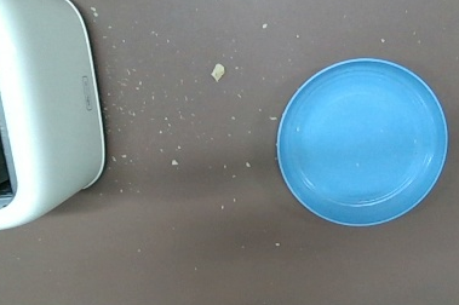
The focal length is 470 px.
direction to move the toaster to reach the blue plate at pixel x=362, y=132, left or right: right
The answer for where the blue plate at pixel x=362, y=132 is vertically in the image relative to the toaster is down.
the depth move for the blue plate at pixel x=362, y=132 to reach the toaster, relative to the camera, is closer
